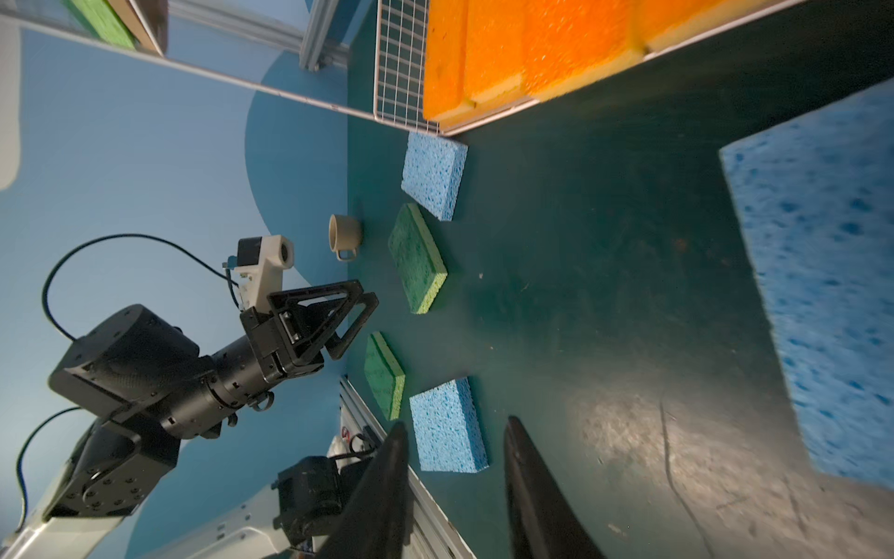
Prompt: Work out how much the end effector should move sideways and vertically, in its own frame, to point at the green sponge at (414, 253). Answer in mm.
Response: 44 millimetres to the left, 77 millimetres down

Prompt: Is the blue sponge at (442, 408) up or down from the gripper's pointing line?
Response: Down

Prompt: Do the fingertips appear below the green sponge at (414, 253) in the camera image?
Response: Yes

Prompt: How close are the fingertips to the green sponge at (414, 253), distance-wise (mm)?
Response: About 309 millimetres

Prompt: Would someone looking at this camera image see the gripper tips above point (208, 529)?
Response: Yes

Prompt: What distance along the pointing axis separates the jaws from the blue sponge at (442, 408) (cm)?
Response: About 17 centimetres

